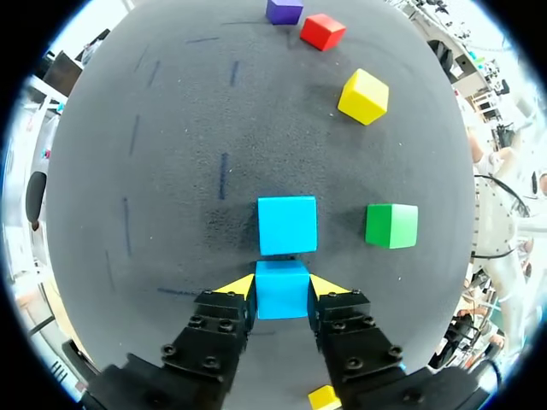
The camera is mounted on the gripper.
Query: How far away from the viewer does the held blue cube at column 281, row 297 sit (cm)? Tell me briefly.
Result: Around 9.3cm.
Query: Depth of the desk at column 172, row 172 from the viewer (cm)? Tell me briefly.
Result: Maybe 10.9cm.
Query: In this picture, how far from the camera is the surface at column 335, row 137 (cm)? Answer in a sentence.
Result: The surface at column 335, row 137 sits about 12.7cm away.
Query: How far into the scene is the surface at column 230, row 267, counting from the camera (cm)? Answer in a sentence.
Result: The surface at column 230, row 267 sits about 11.6cm away.
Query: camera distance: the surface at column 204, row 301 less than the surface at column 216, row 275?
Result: Yes.
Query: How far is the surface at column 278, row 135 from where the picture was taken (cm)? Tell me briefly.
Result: Looks like 12.0cm.
